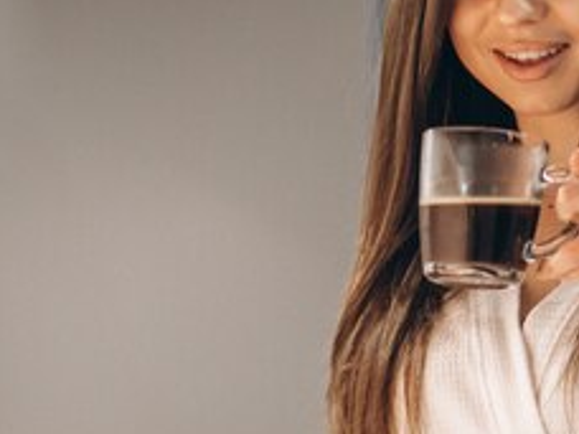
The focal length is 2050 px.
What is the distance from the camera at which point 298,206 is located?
2680mm

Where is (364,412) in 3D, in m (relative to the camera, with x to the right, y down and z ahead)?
(0.06, 0.15, 1.61)

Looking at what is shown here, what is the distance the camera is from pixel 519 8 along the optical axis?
60.4 inches

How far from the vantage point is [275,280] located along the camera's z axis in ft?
8.78

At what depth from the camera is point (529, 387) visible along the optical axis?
4.94 feet

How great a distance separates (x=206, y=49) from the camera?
2.70 m

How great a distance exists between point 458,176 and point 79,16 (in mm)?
1437

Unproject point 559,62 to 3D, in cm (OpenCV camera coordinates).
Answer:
(20, -12, 155)

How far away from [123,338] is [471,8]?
120cm

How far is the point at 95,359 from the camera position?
8.83 feet

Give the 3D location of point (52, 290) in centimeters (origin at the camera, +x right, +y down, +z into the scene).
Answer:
(-31, 10, 270)

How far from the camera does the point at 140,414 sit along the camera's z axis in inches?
105

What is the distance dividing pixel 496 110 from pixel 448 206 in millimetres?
377

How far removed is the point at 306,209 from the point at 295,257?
0.06 meters

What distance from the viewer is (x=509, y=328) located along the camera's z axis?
61.0 inches

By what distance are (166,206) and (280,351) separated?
0.79ft

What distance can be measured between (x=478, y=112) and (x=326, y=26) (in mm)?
1002

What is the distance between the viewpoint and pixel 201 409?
2673mm
